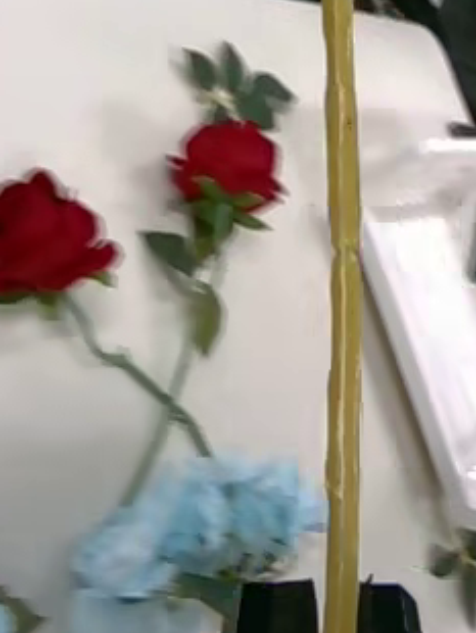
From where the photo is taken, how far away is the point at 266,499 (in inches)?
19.90

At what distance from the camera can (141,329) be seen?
597 mm

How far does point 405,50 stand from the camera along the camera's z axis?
40.89 inches

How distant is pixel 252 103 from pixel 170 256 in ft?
0.70

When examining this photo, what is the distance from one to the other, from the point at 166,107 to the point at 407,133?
0.41 metres

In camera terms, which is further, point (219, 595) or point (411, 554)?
point (411, 554)

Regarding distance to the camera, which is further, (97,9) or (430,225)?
(430,225)

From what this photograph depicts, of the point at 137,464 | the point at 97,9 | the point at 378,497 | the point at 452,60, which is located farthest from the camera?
the point at 452,60

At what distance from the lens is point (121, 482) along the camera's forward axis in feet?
1.81

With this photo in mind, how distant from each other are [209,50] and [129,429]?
0.37m

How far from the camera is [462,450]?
2.729 ft

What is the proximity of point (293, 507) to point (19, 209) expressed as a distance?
243mm

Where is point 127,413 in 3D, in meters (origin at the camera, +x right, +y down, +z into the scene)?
(-0.073, 0.064, 0.568)

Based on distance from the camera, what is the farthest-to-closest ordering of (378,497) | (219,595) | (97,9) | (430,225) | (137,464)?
(430,225) > (378,497) > (97,9) > (137,464) > (219,595)

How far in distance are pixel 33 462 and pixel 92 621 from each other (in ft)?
0.33

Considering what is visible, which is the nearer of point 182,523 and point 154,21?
point 182,523

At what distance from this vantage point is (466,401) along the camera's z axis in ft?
2.84

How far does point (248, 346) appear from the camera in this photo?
667 millimetres

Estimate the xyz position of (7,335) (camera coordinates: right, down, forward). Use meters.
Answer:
(-0.141, 0.010, 0.521)

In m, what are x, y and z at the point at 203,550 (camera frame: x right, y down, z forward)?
(-0.018, 0.128, 0.472)

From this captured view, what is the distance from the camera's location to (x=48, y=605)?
49.7 cm

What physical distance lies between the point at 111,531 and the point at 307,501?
0.384 ft

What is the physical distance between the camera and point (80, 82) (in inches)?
24.18
